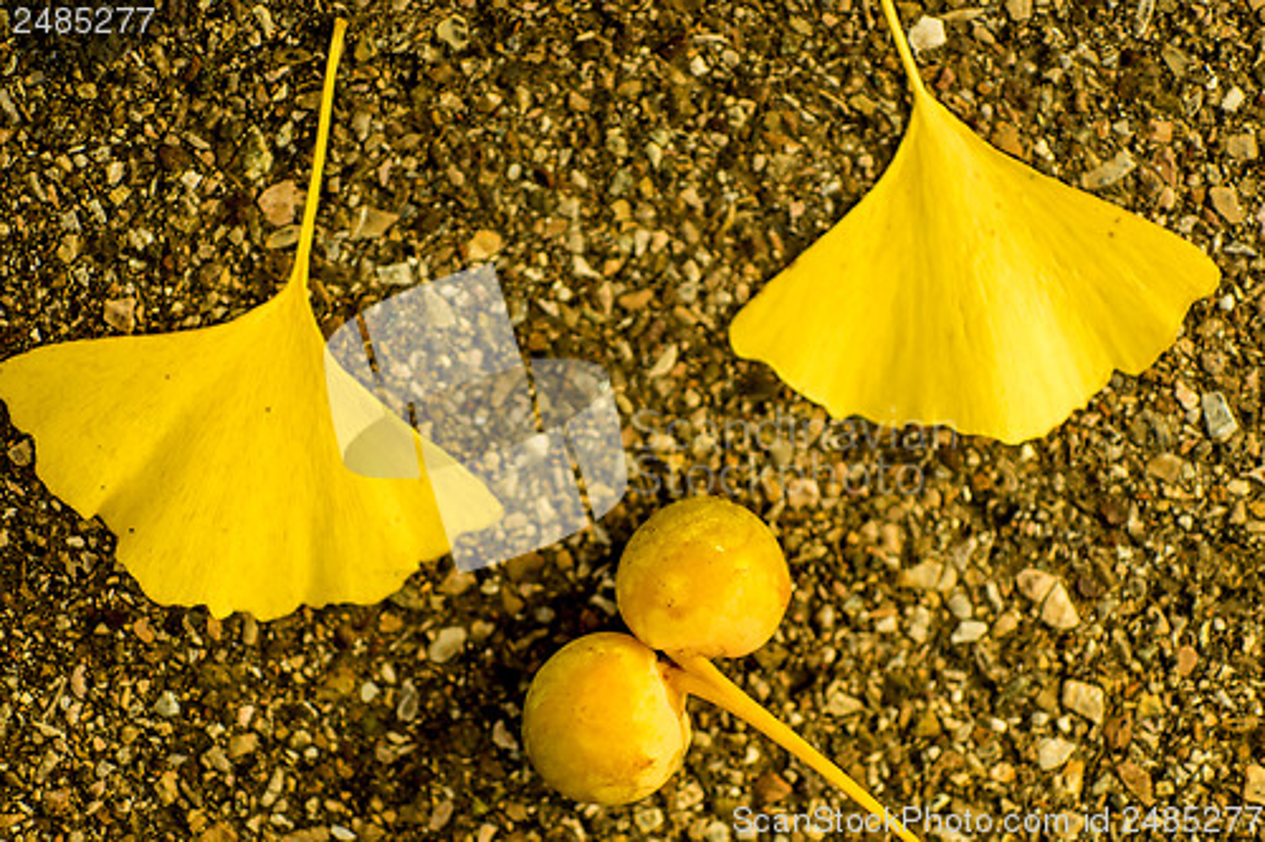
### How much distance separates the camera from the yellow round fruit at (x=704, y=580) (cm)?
Somewhere near 23.8cm.

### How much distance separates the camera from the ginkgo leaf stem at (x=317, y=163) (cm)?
Somewhere near 26.4cm.

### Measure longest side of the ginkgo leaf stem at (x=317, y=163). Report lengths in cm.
close to 4.1cm

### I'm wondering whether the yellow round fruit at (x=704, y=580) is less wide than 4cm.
yep

